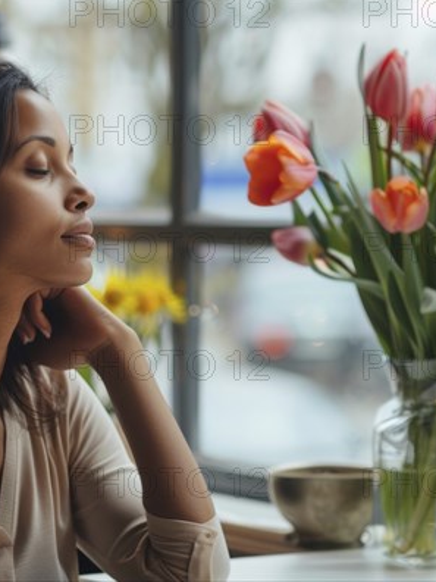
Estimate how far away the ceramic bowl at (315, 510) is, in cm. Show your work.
Opposite edges: (269, 493), (374, 493)
Physical size: about 11.0 cm
Size in the image = 374 - 269 = 105 px
Focal length: about 2380 px
Distance = focal length * physical size / size in the image = 2380 * 11.0 / 105 = 249.3 cm
